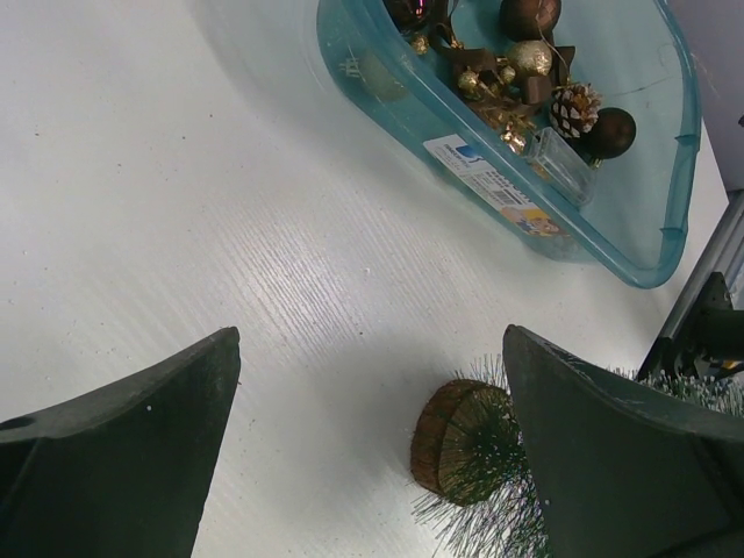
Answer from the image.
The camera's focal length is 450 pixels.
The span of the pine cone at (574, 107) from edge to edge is 0.04 metres.
